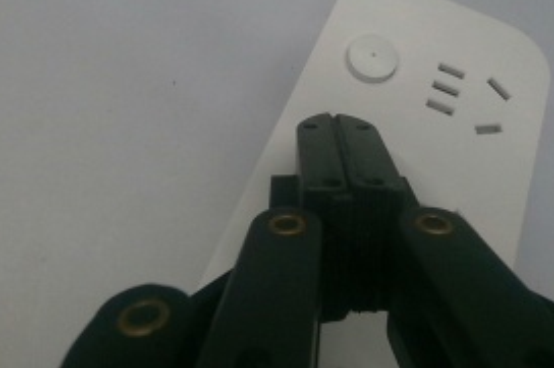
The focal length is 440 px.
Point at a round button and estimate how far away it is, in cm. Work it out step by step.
Pixel: (371, 57)
Edges: (347, 58), (398, 58)
Apparent size = 398 - 347 = 51 px
Physical size ~ 1.5 cm
Distance from the camera = focal length * physical size / apparent size = 440 * 1.5 / 51 = 12.9 cm
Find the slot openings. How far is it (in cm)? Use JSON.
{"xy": [447, 88], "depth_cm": 12.4}
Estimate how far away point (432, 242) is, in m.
0.065
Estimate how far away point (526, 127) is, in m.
0.121
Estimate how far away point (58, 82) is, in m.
0.149
